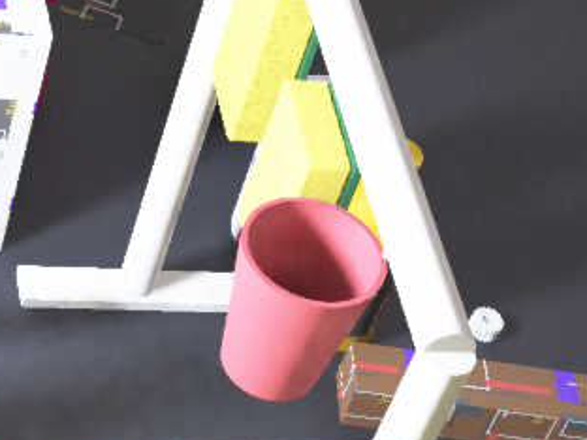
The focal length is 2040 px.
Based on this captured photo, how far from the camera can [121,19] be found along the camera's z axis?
1595mm

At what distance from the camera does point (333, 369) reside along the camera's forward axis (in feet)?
4.577

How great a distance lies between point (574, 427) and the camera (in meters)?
1.377

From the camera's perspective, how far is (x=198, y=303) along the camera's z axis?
1.390 m

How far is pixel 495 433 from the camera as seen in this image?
1377 millimetres

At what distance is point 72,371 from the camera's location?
1330mm

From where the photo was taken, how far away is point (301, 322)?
938 mm

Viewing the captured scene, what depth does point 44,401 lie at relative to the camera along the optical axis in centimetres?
130.6
